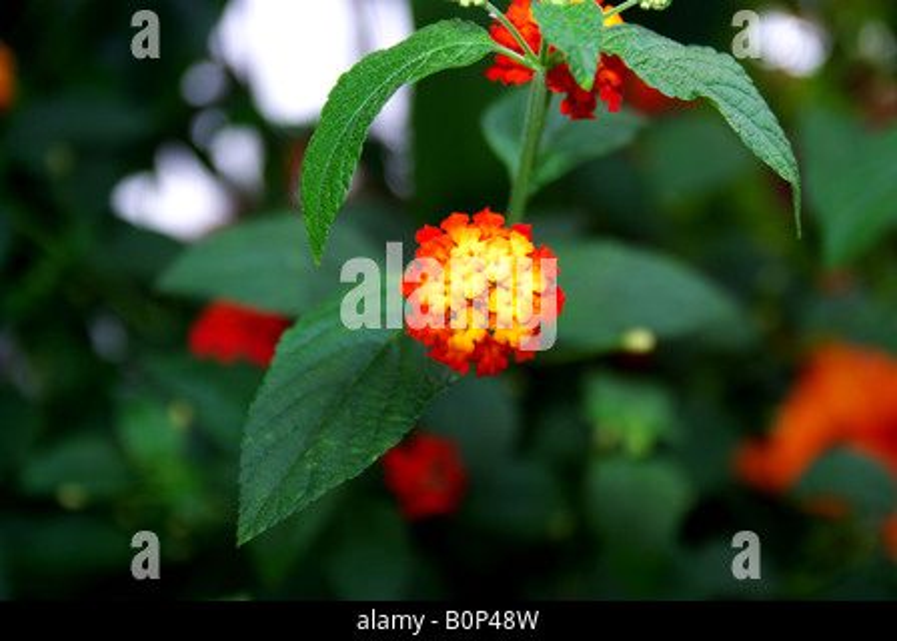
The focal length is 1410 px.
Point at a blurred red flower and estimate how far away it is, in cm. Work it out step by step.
Location: (237, 333)
Edges: (191, 333), (281, 333)
Size in the image = 281 - 191 = 90 px
Physical size ≈ 2.9 cm
Depth = focal length · physical size / size in the image = 1410 · 2.9 / 90 = 45.4 cm
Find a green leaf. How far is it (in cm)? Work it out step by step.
Location: (329, 411)
Edges: (239, 541), (401, 329)
Size in the image = √((401 - 239)² + (541 - 329)²) = 267 px
Physical size ≈ 5.2 cm
Depth = focal length · physical size / size in the image = 1410 · 5.2 / 267 = 27.5 cm
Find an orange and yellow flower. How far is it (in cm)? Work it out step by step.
Location: (481, 293)
Edges: (455, 215), (503, 369)
Size in the image = √((503 - 455)² + (369 - 215)²) = 161 px
Physical size ≈ 3.0 cm
Depth = focal length · physical size / size in the image = 1410 · 3.0 / 161 = 26.3 cm
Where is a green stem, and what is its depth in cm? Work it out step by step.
Location: (529, 145)
Edges: (513, 223), (543, 67)
Size in the image = √((543 - 513)² + (223 - 67)²) = 159 px
Physical size ≈ 3.2 cm
Depth = focal length · physical size / size in the image = 1410 · 3.2 / 159 = 28.4 cm
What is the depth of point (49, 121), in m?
0.52
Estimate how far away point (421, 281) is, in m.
0.27
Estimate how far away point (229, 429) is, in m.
0.40
